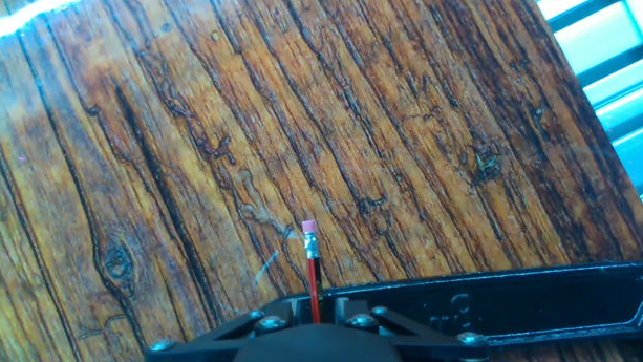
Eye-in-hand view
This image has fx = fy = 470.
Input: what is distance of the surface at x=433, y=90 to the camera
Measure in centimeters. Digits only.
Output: 30.0
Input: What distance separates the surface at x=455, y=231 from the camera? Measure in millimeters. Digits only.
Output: 300
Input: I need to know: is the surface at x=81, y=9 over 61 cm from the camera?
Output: Nope.
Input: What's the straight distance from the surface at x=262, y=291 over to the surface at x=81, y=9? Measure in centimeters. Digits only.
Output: 21.9
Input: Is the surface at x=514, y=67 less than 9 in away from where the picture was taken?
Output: Nope.
